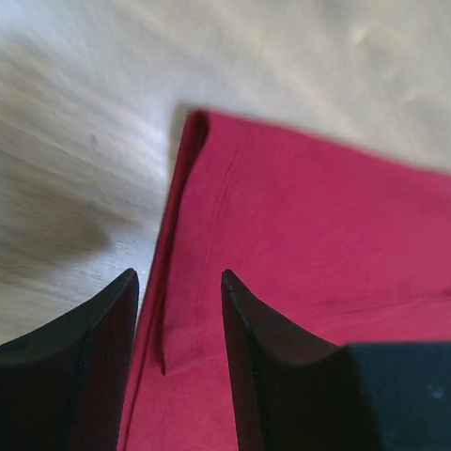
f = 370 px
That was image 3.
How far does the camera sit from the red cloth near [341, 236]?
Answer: 22.3 centimeters.
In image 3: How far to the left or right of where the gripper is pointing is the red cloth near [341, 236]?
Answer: Right by 9.7 centimeters.
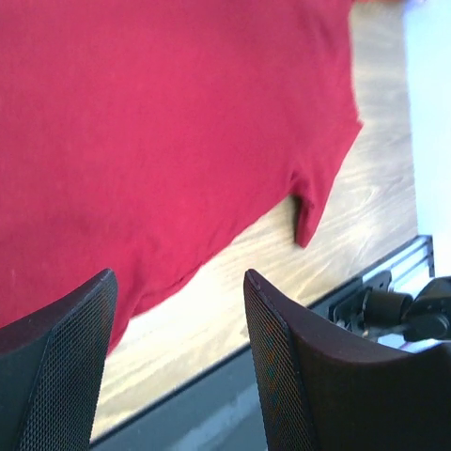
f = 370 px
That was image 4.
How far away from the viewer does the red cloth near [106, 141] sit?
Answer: 28.2 centimeters.
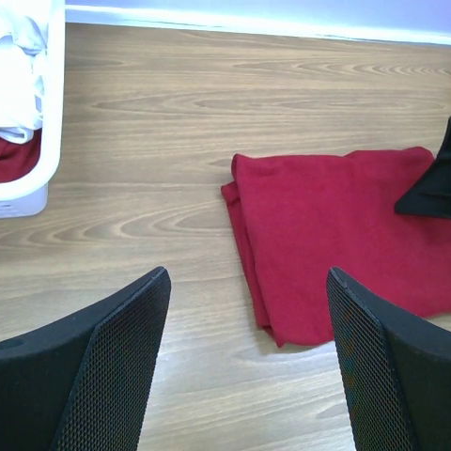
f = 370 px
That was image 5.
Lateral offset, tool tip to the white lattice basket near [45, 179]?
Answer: Left by 15.8 centimeters.
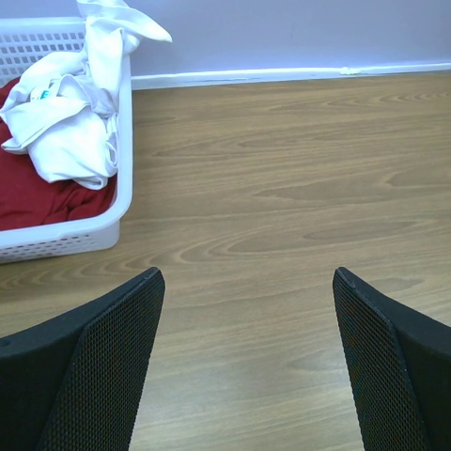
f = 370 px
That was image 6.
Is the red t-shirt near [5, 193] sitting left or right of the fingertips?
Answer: Left.
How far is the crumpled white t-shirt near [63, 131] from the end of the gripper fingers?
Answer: 37.3 centimeters.
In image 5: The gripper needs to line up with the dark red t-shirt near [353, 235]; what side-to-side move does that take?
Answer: Right by 11.2 centimeters.
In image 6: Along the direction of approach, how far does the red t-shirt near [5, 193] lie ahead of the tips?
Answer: 21.6 centimeters.
